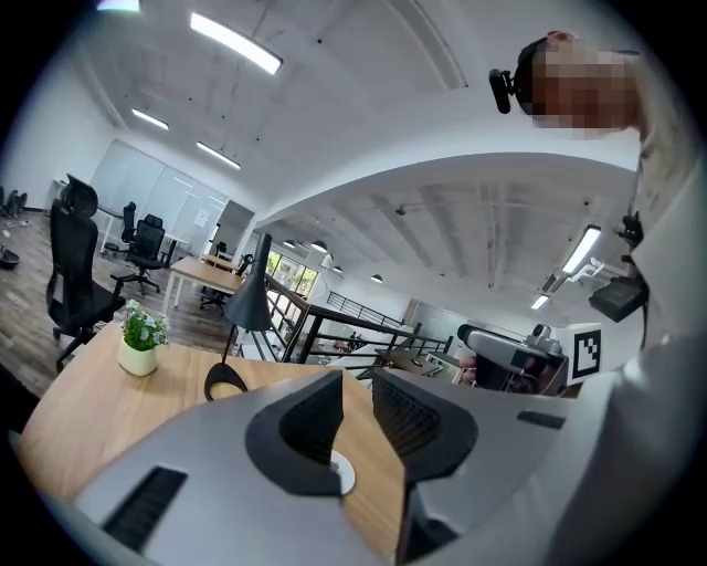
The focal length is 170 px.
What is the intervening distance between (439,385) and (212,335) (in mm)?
2570

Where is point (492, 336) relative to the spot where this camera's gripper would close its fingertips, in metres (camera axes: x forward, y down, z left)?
(0.048, 0.008, -0.153)

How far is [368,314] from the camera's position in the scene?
21.413 ft

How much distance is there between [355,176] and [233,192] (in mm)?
4447

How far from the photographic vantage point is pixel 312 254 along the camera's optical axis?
21.235 feet

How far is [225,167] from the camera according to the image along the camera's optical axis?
3.332 m

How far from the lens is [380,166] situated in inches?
46.62

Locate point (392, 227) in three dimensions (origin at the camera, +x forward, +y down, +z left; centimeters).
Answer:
(424.2, -151.4, -101.8)

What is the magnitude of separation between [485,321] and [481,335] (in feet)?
19.982

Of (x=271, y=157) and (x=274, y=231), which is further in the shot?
(x=274, y=231)

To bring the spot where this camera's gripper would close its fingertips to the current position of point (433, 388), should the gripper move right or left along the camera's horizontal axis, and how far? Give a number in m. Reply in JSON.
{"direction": "right", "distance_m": 0.029}

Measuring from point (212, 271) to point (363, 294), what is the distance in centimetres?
535.6

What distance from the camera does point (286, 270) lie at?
6.056 meters

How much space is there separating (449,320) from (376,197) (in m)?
4.907

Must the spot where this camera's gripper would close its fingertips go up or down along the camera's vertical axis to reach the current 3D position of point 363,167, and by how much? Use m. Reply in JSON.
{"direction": "up", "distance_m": 1.150}

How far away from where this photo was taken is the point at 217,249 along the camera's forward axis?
4123 millimetres

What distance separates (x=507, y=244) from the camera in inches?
104.82

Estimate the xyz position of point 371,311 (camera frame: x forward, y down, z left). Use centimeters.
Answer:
(646.1, 107.2, -67.9)

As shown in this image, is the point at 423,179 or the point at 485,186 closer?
the point at 423,179

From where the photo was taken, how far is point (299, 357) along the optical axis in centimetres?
134.2

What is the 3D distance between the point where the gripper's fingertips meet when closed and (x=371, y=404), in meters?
0.801

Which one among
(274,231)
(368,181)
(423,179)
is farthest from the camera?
(274,231)

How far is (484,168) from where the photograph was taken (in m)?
0.674

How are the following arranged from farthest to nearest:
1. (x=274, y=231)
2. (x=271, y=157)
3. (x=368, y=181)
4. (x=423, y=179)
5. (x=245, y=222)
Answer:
(x=274, y=231), (x=245, y=222), (x=271, y=157), (x=368, y=181), (x=423, y=179)

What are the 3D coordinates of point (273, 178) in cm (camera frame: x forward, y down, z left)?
(418.1, -313.8, 240.5)

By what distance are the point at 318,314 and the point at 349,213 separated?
3.793 m

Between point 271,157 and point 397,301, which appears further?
point 397,301
